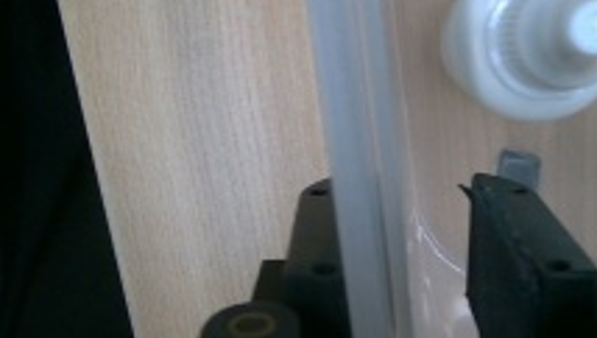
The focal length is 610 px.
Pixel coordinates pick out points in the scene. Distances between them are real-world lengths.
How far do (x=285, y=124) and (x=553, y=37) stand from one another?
0.325ft

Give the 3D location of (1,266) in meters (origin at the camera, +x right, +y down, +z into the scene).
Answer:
(-0.114, 0.038, 0.247)

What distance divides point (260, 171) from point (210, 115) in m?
0.020

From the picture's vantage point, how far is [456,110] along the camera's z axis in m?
0.158

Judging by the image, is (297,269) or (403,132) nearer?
(297,269)

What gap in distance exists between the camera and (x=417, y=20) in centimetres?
15.5

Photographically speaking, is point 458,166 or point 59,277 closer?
point 458,166

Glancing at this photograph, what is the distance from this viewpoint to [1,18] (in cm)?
20.2

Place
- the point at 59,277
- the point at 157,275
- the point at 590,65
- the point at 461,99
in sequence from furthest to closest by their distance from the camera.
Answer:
the point at 59,277 → the point at 157,275 → the point at 461,99 → the point at 590,65

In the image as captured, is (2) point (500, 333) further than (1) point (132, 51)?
No

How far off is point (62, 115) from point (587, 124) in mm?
175

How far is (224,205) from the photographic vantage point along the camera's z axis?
0.175 metres

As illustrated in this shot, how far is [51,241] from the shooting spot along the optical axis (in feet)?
0.824

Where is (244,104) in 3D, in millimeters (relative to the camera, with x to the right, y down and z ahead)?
(-14, -17, 167)

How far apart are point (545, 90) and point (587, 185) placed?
7.8cm

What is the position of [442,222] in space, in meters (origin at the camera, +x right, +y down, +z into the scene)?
(0.040, 0.015, 0.165)

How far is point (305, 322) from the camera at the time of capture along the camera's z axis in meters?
0.076

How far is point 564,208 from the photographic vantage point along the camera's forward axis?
0.159 metres

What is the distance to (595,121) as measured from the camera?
0.501 feet

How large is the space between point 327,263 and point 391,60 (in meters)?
0.092

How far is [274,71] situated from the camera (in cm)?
16.4

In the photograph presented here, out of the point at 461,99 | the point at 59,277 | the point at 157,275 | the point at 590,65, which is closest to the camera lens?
the point at 590,65
